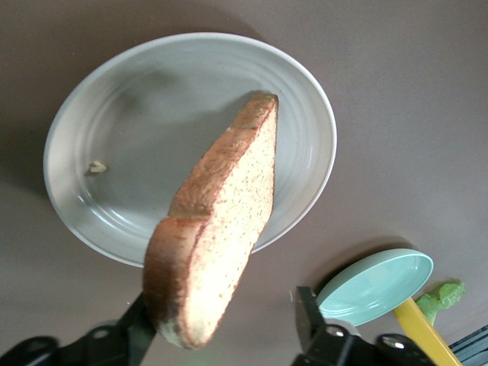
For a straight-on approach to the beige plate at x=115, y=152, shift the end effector 76 millimeters to the left and 81 millimeters up.
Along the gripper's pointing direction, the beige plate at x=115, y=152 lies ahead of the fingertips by 37 millimeters.
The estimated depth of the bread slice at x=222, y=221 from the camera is 120 millimeters.
